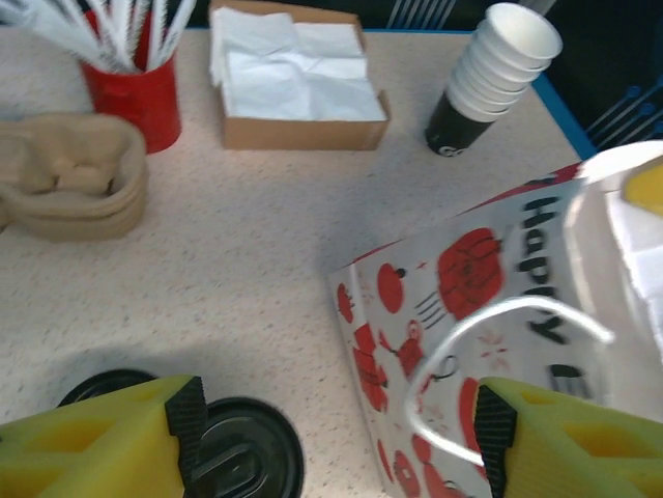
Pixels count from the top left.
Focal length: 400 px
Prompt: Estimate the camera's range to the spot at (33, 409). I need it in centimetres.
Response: 33.0 cm

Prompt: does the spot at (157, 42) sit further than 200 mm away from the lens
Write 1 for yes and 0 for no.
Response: 1

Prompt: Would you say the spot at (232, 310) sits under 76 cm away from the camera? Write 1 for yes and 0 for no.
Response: 1

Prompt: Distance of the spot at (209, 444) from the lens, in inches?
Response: 9.7 in

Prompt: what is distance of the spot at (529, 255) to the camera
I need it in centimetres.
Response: 19.1 cm

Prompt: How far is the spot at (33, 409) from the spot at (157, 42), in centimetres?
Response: 34.9 cm

